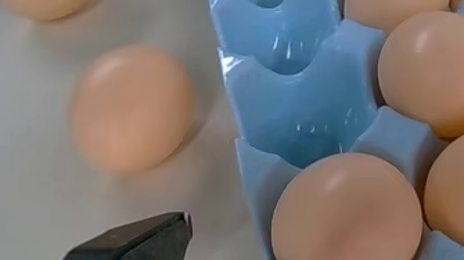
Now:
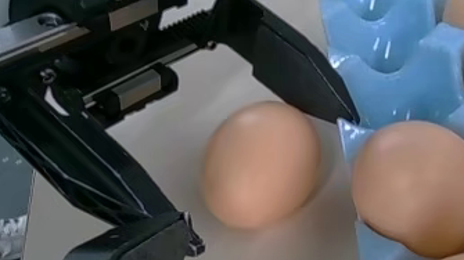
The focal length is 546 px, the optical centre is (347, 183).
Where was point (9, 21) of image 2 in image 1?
out of view
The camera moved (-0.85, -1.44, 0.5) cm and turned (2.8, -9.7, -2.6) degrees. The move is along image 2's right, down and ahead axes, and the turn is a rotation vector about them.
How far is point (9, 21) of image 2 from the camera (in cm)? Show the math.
Match in image 1: out of view, so can't triangulate
Estimated depth ≈ 16.8 cm
